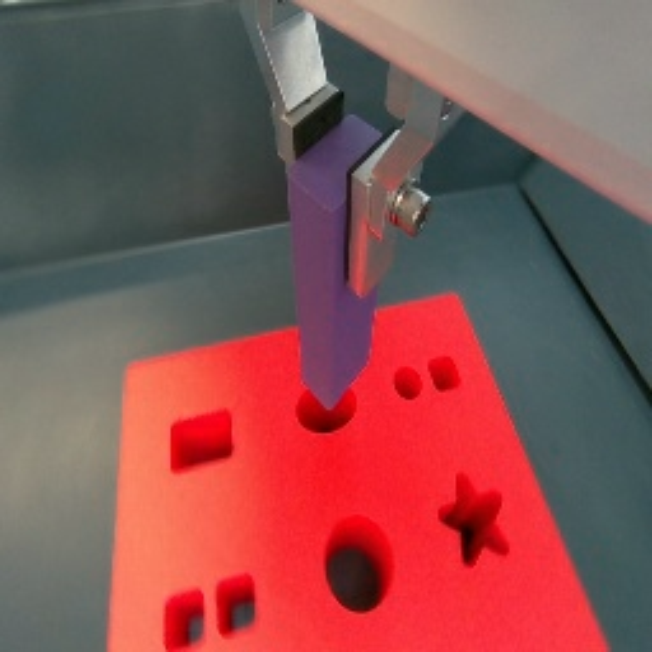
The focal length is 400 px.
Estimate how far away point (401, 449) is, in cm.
23.0
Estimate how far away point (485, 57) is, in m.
0.067
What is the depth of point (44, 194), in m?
0.325
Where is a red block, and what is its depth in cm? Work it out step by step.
Position in the image: (411, 513)
Endpoints: (120, 473), (533, 473)
Apparent size = 533 - 120 = 413 px
True size ≈ 23.2 cm
Depth = focal length · true size / apparent size = 400 · 23.2 / 413 = 22.5 cm
